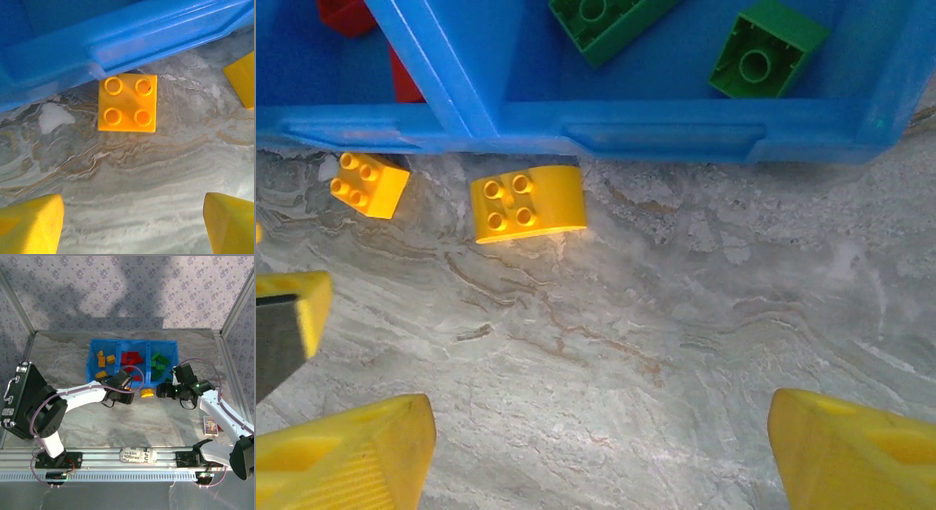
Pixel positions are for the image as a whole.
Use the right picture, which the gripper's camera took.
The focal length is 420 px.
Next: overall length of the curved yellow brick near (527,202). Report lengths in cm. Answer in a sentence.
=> The physical length of the curved yellow brick near (527,202) comes to roughly 5.9 cm.
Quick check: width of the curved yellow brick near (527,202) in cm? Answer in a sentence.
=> From the image, the width of the curved yellow brick near (527,202) is estimated at 3.3 cm.
